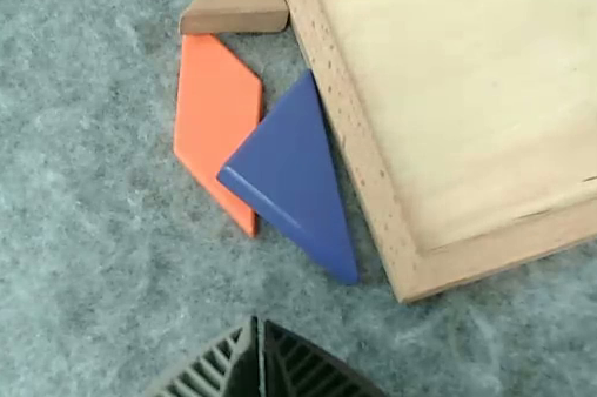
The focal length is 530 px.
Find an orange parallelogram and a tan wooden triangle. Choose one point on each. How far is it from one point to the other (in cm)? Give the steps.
Orange parallelogram: at (216, 118), depth ≈ 14.9 cm
Tan wooden triangle: at (237, 9), depth ≈ 15.2 cm
Difference in the image plane ≈ 3.2 cm
Depth difference = 15.2 − 14.9 = 0.3 cm
Straight-line distance = √(difference in the image plane² + depth difference²) = √(3.2² + 0.3²) = 3.2 cm
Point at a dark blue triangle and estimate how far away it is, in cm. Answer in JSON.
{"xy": [296, 177], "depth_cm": 13.7}
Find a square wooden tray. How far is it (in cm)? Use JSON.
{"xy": [363, 160], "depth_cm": 13.8}
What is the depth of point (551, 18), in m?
0.14
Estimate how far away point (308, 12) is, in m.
0.15
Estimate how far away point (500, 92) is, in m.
0.14
